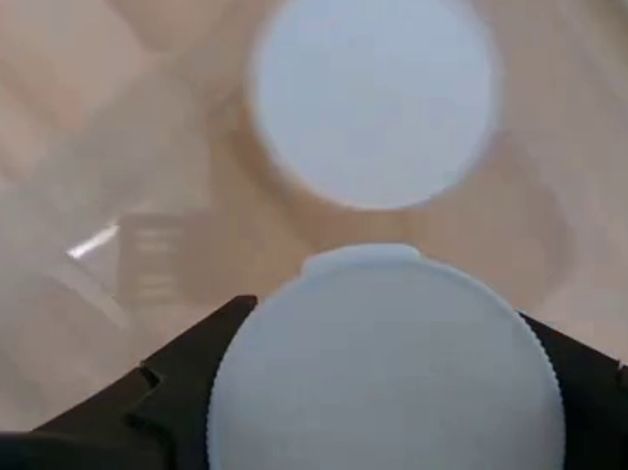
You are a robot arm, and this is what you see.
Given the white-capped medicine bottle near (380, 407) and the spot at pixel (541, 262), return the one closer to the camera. The white-capped medicine bottle near (380, 407)
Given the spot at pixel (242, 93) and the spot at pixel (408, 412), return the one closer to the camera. The spot at pixel (408, 412)
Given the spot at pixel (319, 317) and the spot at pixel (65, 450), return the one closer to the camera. The spot at pixel (65, 450)
